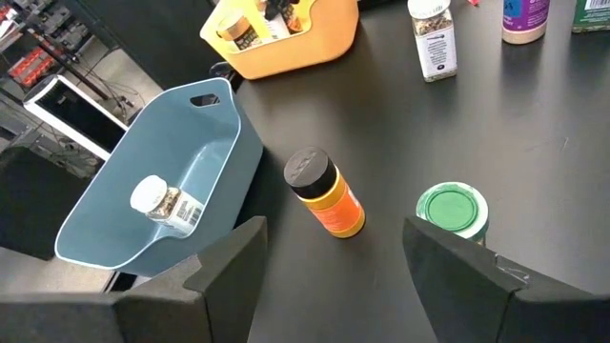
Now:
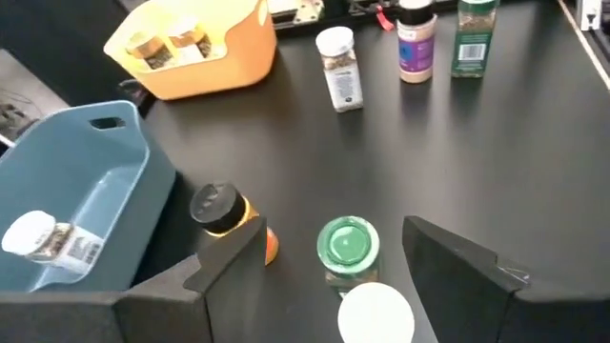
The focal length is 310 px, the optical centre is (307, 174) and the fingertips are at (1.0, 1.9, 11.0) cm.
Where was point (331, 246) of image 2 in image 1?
[431, 212]
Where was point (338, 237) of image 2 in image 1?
[439, 203]
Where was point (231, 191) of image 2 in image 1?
[323, 158]
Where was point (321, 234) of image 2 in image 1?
[420, 200]
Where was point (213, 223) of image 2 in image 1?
[305, 188]
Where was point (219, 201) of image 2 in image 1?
[311, 167]
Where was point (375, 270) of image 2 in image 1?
[481, 238]
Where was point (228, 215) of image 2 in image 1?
[318, 182]
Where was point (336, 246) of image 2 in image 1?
[437, 212]
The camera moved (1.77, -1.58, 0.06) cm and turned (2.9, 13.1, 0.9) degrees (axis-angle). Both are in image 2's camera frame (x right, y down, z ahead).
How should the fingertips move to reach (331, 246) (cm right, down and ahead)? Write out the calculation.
In image 1: (431, 212)
Lens distortion: small
Without the rotation = (431, 212) rotated by (-2.9, -13.1, -0.9) degrees = (356, 224)
Parallax in x = 356 - 331 = 25 px
Pixels from centre = 356 - 307 = 49 px
Depth = (focal length * move right - pixels from centre * move ahead) / parallax = (310 * 1.77 - 49 * 0.06) / 25 = (548.7 - 2.94) / 25 = 545.76 / 25 = 21.8 cm
Right of the camera = (x - centre x) * depth / focal length = (331 - 307) * 21.8 / 310 = 1.7 cm
Down from the camera = (y - centre y) * depth / focal length = (246 - 174) * 21.8 / 310 = 5.1 cm
From the fingertips = (right, down, depth) - fingertips = (1.7, 5.1, 21.8) - (1.0, 1.9, 11.0) = (0.7, 3.2, 10.8) cm
Between the fingers? no
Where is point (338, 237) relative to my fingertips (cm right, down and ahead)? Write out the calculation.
In image 1: (439, 203)
Lens distortion: small
Without the rotation = (439, 203) rotated by (-2.9, -13.1, -0.9) degrees = (362, 215)
Parallax in x = 362 - 338 = 24 px
Pixels from centre = 362 - 307 = 55 px
Depth = (focal length * move right - pixels from centre * move ahead) / parallax = (310 * 1.77 - 55 * 0.06) / 24 = (548.7 - 3.3) / 24 = 545.4 / 24 = 22.7 cm
Right of the camera = (x - centre x) * depth / focal length = (338 - 307) * 22.7 / 310 = 2.3 cm
Down from the camera = (y - centre y) * depth / focal length = (237 - 174) * 22.7 / 310 = 4.6 cm
From the fingertips = (right, down, depth) - fingertips = (2.3, 4.6, 22.7) - (1.0, 1.9, 11.0) = (1.3, 2.7, 11.7) cm
Between the fingers? no
